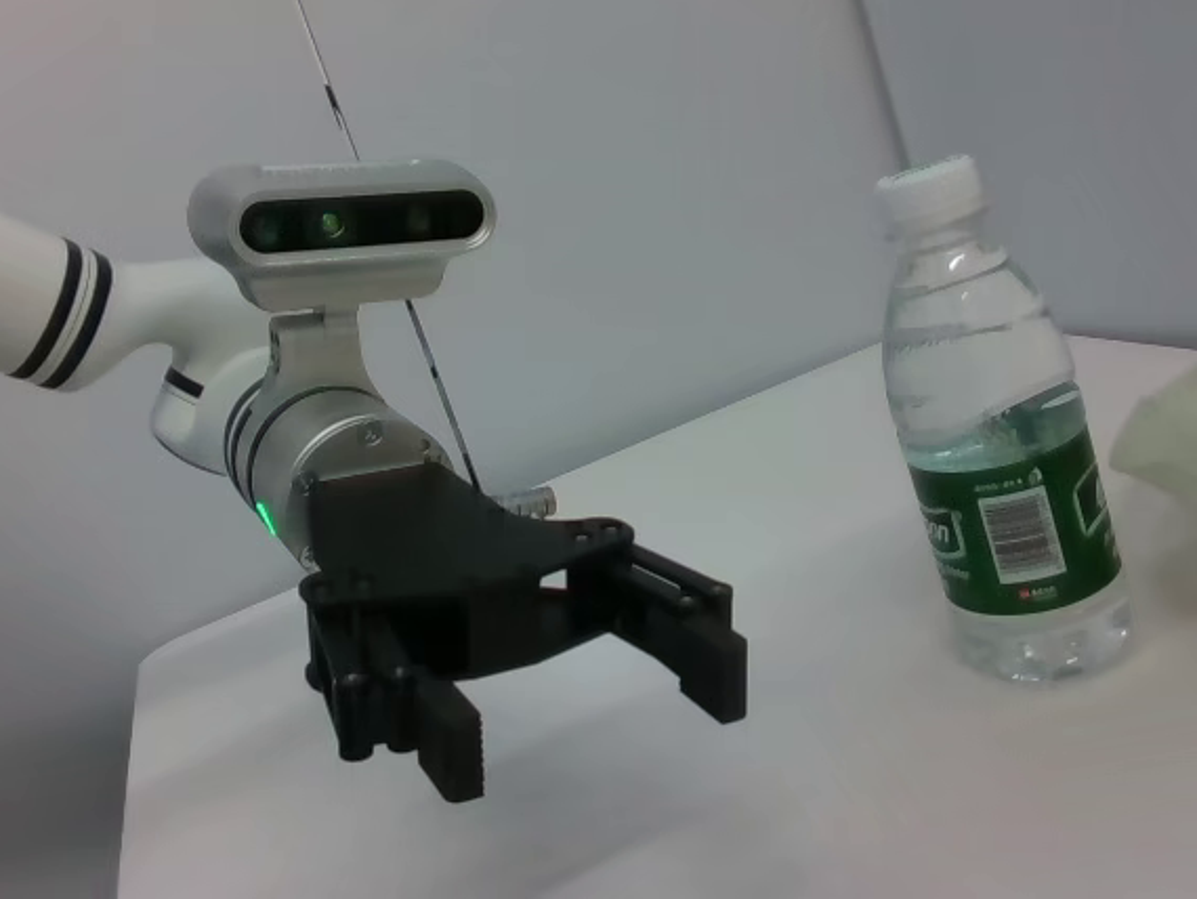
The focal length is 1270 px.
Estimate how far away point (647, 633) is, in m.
0.328
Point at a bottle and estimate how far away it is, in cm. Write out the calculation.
Position in the image: (979, 372)
Opposite edges: (924, 169), (1058, 677)
Apparent size = sqrt((1058 - 924)**2 + (677 - 169)**2) = 525 px
Physical size ~ 17.5 cm
Depth = focal length * physical size / apparent size = 1270 * 17.5 / 525 = 42.3 cm
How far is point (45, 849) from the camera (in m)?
0.802
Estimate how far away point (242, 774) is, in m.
0.578
